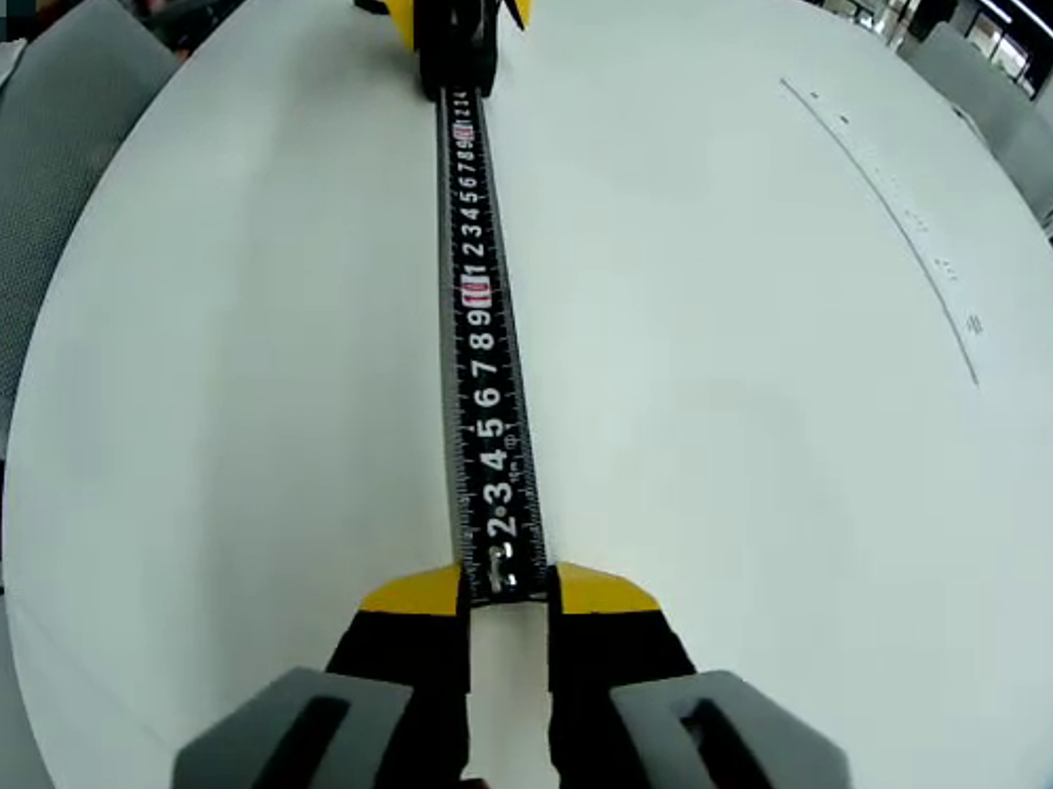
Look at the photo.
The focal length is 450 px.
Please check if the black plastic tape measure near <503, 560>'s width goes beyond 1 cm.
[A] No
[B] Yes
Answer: B
